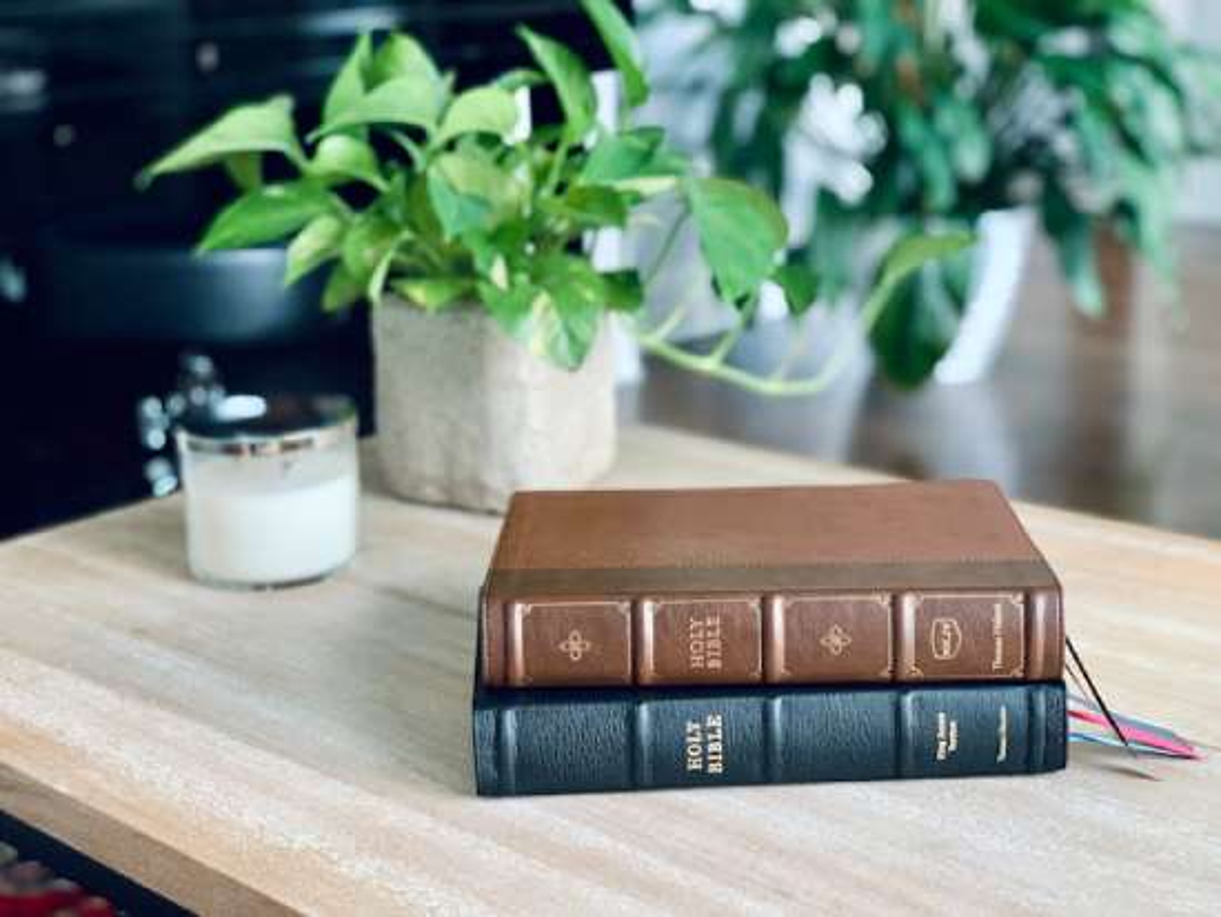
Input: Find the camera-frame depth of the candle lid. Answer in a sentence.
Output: That's 1.36 meters.
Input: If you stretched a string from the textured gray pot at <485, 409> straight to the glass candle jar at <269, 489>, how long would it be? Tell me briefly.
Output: Looks like 0.14 meters.
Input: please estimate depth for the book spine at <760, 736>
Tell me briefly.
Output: Estimated at 1.15 meters.
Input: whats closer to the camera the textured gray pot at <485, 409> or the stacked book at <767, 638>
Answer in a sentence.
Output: The nearer one is the stacked book.
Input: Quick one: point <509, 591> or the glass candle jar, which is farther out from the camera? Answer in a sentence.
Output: That's the glass candle jar.
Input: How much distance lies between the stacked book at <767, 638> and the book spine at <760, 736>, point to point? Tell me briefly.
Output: Somewhere around 0.04 meters.
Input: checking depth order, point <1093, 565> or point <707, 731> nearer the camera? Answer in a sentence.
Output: The nearer one is point <707, 731>.
